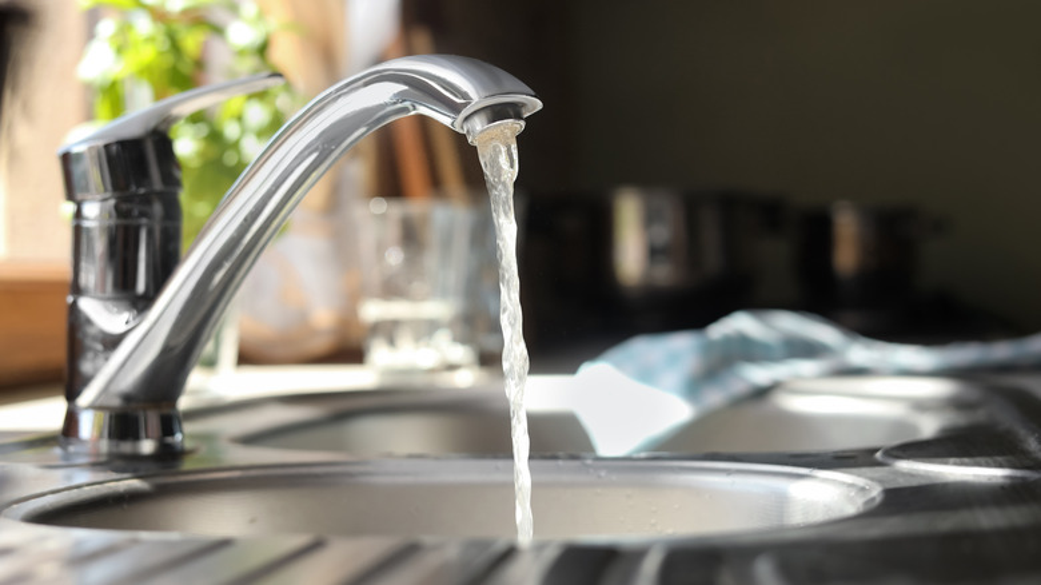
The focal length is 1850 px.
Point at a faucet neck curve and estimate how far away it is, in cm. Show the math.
Location: (274, 203)
Edges: (70, 412), (470, 59)
Apparent size = √((470 - 70)² + (412 - 59)²) = 533 px
Actual size ≈ 20.4 cm
Depth = focal length · actual size / apparent size = 1850 · 20.4 / 533 = 70.8 cm
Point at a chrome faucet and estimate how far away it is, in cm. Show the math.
Location: (248, 215)
Edges: (68, 359), (437, 55)
Apparent size = √((437 - 68)² + (359 - 55)²) = 478 px
Actual size ≈ 19.4 cm
Depth = focal length · actual size / apparent size = 1850 · 19.4 / 478 = 75.1 cm
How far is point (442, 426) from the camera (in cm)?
102.6
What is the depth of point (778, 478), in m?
0.708
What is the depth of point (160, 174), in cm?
76.9
